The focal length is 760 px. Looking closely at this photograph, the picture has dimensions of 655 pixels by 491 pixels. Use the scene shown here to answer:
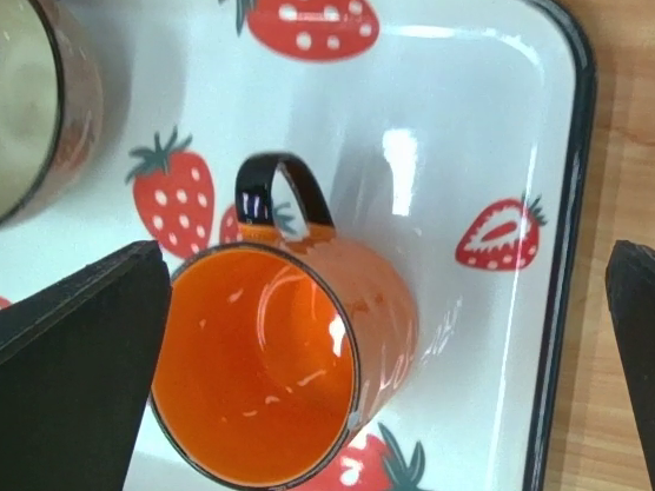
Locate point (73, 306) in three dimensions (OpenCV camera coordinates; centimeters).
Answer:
(-3.6, 0.8, 11.2)

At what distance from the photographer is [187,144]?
38.1 centimetres

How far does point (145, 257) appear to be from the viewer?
14.2 centimetres

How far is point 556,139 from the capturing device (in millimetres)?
308

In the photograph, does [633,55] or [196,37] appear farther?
[196,37]

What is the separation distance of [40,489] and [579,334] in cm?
26.1

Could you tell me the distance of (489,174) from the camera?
325 mm

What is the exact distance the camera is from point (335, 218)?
0.35 meters

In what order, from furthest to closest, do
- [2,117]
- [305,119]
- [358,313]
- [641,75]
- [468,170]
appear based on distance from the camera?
1. [2,117]
2. [305,119]
3. [468,170]
4. [641,75]
5. [358,313]

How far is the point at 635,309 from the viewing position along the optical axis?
0.422ft

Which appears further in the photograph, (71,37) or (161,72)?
(161,72)

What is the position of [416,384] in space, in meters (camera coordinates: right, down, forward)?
(0.041, 0.062, 0.347)

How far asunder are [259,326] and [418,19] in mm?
154

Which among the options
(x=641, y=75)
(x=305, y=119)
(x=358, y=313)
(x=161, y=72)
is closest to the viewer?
(x=358, y=313)

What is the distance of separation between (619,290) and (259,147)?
0.25 metres

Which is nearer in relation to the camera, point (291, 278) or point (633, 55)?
point (633, 55)

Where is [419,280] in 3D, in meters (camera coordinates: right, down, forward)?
(0.042, 0.015, 0.342)

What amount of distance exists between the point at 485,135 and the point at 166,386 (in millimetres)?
165

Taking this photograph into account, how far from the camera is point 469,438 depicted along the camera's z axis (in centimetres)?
34.0

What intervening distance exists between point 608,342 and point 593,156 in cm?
7.9

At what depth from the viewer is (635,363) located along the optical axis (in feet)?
0.43

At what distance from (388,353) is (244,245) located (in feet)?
0.23

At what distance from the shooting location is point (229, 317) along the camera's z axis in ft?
1.07
